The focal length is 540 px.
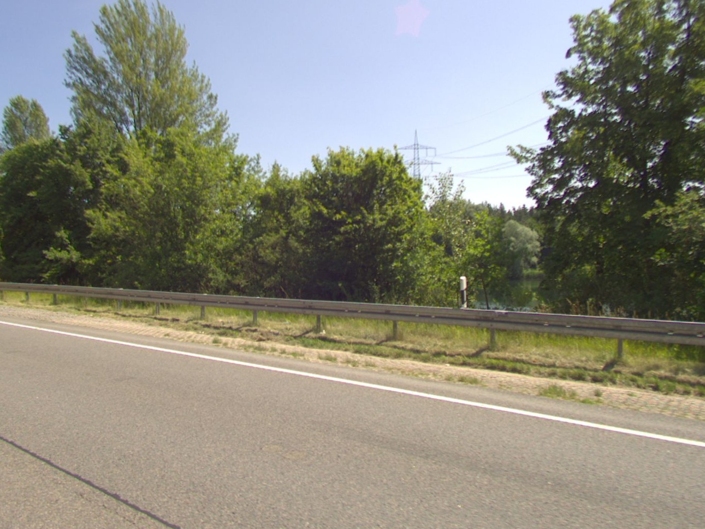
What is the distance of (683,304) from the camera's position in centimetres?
1296

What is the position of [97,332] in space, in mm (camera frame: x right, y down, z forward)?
(-5781, 1501, 11820)

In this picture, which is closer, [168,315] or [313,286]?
[168,315]

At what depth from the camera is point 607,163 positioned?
14.5 m

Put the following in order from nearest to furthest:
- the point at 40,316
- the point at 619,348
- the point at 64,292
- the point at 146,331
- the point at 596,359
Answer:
the point at 596,359
the point at 619,348
the point at 146,331
the point at 40,316
the point at 64,292

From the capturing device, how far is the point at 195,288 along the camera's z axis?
21245 mm

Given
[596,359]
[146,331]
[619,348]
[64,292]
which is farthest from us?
[64,292]

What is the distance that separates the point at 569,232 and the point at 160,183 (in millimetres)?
15121

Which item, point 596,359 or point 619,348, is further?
point 619,348

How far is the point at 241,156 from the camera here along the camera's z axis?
85.6ft

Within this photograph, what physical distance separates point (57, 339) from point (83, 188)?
21708 mm

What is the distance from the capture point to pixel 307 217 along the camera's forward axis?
20.6m

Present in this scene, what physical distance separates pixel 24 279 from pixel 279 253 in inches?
388

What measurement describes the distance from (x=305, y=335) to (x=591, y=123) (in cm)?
934

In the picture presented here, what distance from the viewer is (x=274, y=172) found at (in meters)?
25.4

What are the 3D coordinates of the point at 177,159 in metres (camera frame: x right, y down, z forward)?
(-7.84, -4.56, 23.64)

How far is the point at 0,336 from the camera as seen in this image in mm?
10718

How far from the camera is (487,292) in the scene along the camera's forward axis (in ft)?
53.0

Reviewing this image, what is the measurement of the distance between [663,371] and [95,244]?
86.2ft

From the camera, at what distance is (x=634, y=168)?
52.4 feet

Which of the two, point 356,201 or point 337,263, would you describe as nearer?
point 337,263

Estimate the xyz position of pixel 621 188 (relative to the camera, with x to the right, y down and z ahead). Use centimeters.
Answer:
(682, -189, 1483)

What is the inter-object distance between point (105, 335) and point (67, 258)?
61.5 feet
